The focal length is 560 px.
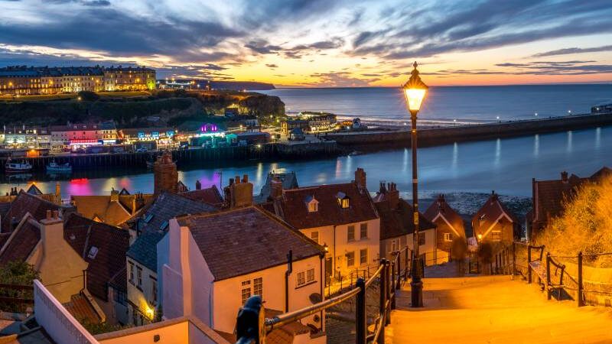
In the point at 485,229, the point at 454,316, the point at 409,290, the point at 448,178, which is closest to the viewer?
the point at 454,316

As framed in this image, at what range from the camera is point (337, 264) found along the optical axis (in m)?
26.8

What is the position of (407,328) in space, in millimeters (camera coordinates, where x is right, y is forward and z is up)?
(1557, 8562, -2403)

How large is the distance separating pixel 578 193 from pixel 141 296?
1816 cm

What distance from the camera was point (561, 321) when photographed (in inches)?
355

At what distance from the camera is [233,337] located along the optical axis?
45.2ft

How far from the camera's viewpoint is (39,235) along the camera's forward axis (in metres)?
19.7

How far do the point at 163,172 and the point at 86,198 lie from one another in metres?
12.5

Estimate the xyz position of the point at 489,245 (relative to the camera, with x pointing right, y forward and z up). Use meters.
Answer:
(9.79, 29.80, -3.91)

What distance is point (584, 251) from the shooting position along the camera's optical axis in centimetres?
1736

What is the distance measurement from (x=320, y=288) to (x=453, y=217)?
1736cm

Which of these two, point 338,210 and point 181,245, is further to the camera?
point 338,210

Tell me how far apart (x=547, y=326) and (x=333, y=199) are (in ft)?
64.6

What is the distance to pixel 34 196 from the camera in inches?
1048

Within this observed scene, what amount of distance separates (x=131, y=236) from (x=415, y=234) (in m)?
13.8

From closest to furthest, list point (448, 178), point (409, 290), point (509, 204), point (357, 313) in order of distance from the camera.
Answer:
point (357, 313)
point (409, 290)
point (509, 204)
point (448, 178)

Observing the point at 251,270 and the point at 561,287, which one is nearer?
the point at 561,287

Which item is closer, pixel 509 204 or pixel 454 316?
pixel 454 316

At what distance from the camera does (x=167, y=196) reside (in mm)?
21656

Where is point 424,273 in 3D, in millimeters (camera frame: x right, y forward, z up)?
(5056, 23844, -4336)

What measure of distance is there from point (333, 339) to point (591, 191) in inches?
479

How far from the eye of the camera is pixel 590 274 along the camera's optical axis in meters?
15.1

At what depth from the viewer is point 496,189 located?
62594 mm
